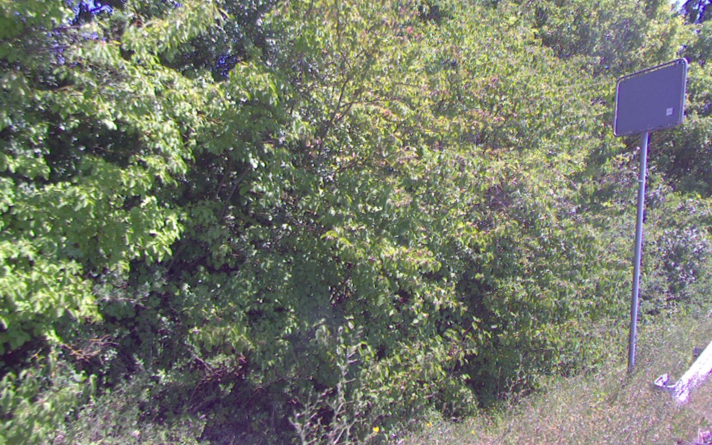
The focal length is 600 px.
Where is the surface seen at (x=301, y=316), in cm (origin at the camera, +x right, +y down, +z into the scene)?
(-47, 78, 509)

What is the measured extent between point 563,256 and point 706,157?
29.7 feet

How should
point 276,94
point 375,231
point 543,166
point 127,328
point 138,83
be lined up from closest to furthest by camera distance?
point 138,83 → point 375,231 → point 276,94 → point 127,328 → point 543,166

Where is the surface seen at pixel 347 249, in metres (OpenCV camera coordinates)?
(-0.06, 0.18, 4.07)

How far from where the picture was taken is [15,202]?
3.47 m

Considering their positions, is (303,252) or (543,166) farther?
(543,166)

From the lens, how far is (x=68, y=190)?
354 centimetres

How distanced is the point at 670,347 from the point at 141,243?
6.27 m

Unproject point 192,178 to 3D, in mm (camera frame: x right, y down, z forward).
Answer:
(-1601, -414, 5745)

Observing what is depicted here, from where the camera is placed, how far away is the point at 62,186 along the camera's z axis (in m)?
3.50

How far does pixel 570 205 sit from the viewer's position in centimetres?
682

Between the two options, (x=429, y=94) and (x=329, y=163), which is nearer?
(x=429, y=94)

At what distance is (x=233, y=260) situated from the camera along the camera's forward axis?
534 centimetres

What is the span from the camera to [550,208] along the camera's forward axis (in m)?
6.54

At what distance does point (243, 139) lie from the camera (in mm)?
5273

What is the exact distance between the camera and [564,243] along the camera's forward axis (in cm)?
620

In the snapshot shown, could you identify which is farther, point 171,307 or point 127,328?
point 127,328

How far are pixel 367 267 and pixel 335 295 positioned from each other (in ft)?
4.69

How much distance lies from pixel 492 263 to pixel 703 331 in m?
3.74

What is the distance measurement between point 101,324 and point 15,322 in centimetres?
137

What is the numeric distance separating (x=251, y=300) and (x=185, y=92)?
180 centimetres

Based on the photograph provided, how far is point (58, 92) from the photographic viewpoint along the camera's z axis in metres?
3.85

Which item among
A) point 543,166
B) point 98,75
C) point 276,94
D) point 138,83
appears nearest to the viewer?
point 98,75
